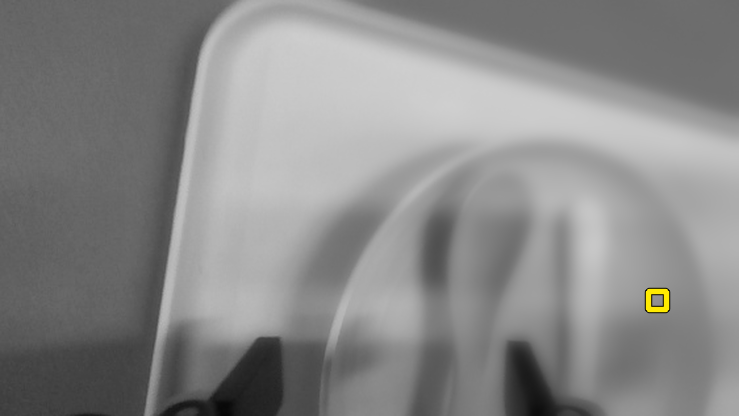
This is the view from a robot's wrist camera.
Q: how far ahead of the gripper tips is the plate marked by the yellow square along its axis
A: 90 millimeters more.
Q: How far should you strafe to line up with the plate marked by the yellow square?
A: I'd say 127 millimeters to the right.
